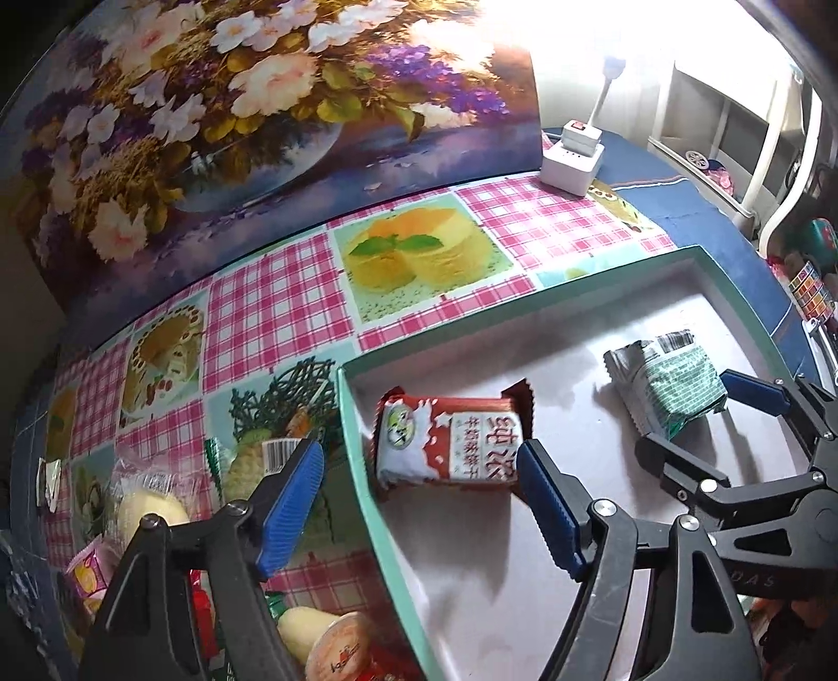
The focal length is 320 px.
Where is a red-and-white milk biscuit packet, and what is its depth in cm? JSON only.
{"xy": [443, 440], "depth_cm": 13.6}
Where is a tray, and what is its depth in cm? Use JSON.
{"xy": [481, 596], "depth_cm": 12.0}
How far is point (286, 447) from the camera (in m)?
0.15
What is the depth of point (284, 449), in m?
0.15
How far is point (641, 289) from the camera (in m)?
0.19
